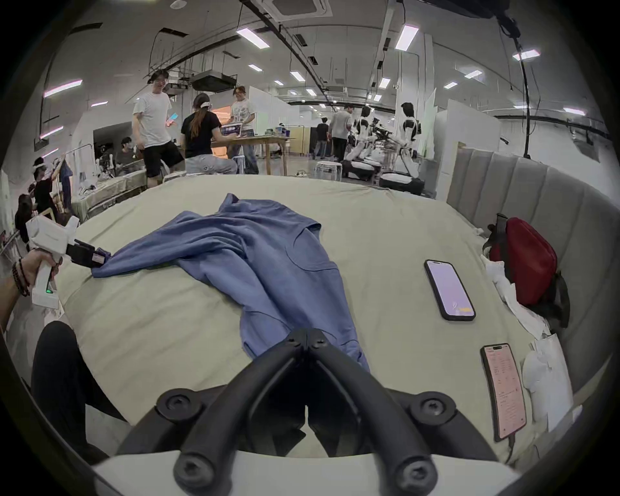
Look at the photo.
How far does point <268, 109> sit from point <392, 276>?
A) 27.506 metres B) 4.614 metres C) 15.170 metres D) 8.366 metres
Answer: D)
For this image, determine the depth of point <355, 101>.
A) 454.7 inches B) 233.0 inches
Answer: B)
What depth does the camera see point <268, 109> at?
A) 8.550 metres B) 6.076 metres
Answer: B)
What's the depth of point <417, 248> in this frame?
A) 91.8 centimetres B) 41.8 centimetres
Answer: B)
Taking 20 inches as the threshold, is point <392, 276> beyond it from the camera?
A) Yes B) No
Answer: B)
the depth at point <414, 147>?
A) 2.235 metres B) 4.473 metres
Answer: A)
